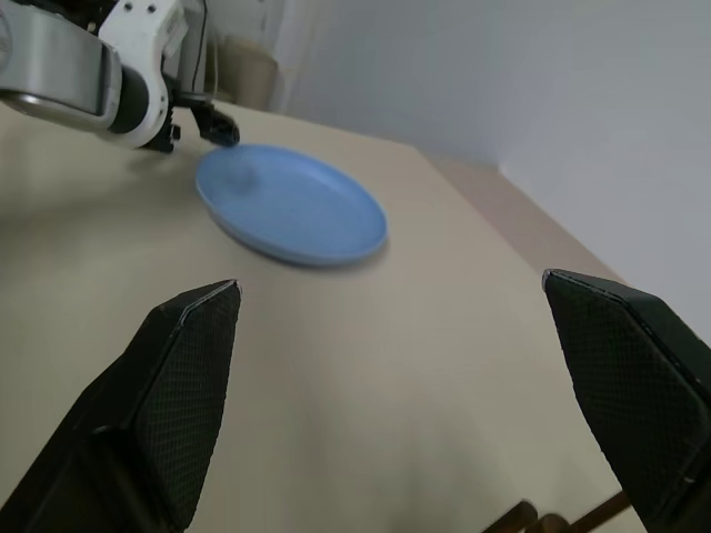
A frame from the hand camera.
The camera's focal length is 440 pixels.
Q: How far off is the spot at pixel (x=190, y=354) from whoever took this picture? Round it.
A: 7 centimeters
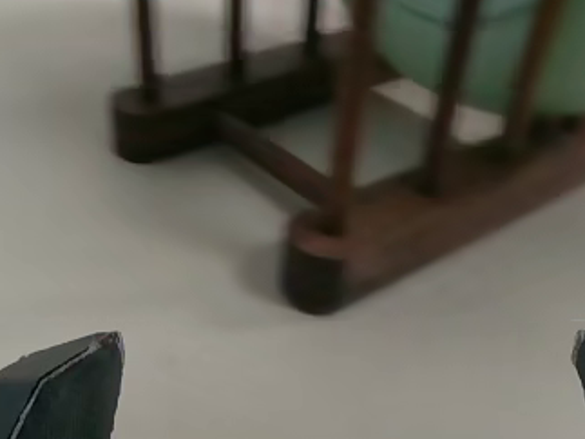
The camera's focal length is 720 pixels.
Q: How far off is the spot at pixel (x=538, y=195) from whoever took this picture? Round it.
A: 24 centimeters
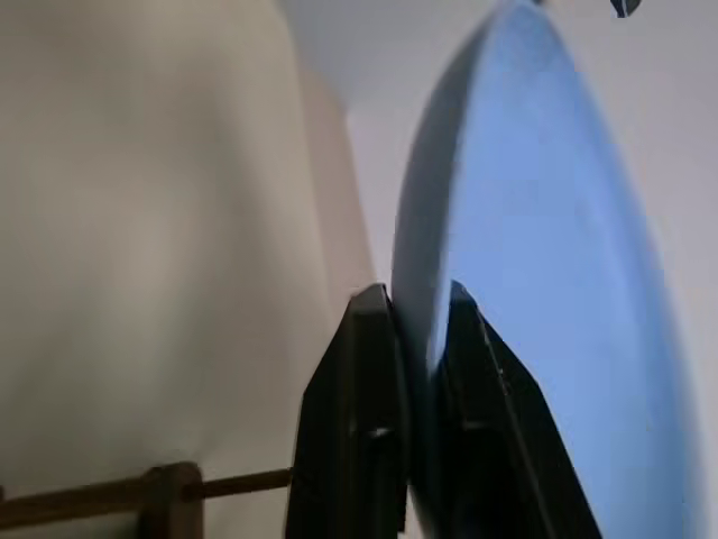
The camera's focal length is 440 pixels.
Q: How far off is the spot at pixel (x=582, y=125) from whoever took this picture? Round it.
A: 19 centimeters
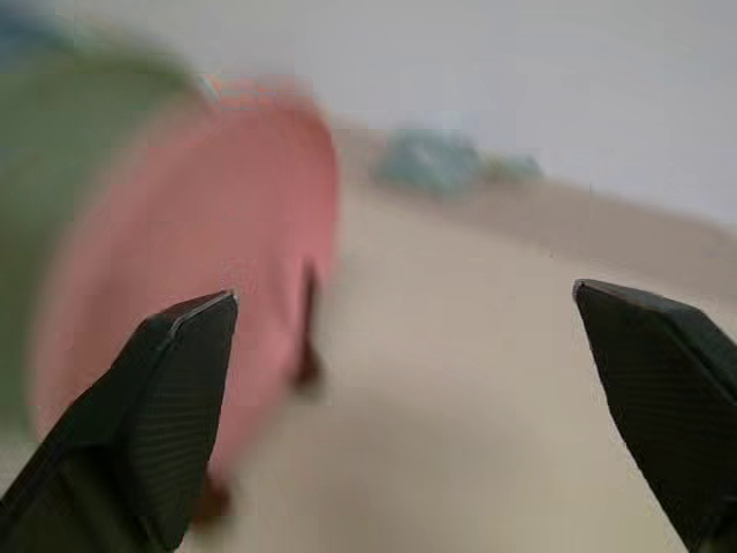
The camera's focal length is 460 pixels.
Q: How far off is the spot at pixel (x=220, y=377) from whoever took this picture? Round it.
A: 9 centimeters
